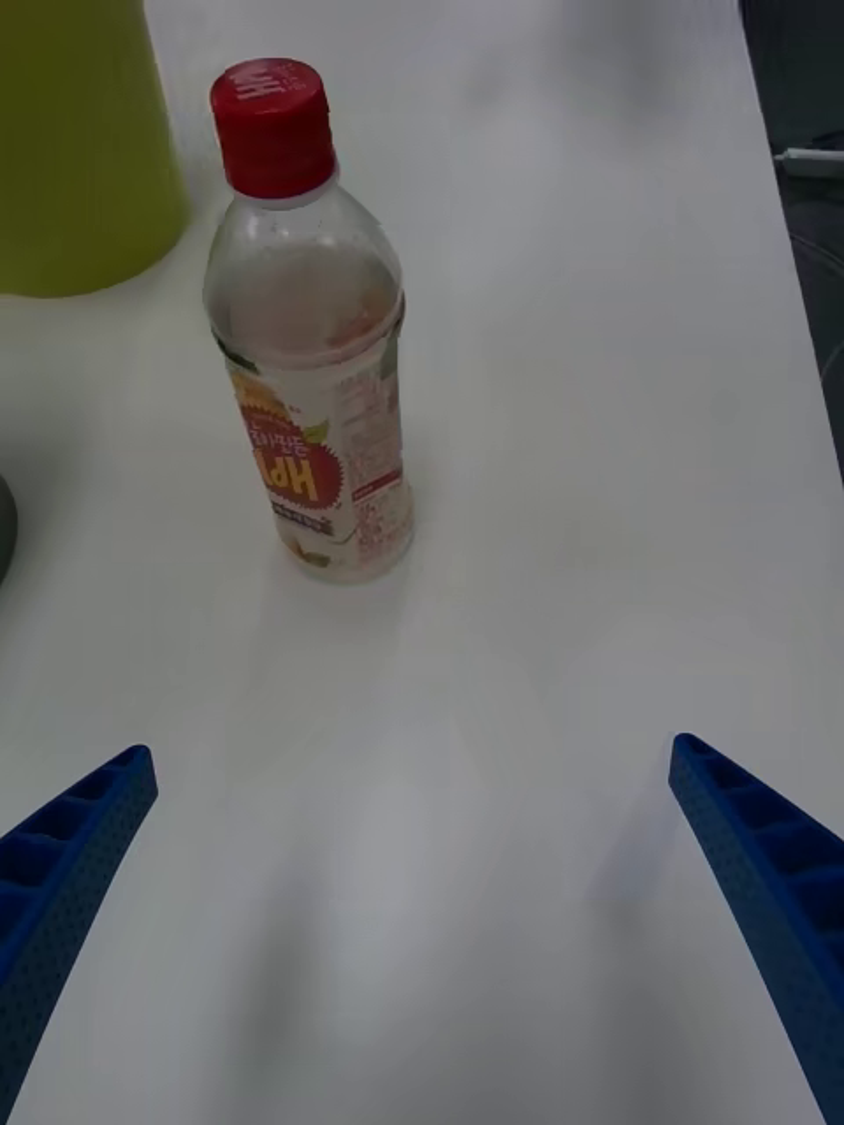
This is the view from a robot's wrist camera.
Say the depth of the bottle.
22.2 cm
To grasp the bottle, what opening width is needed?
6.4 cm
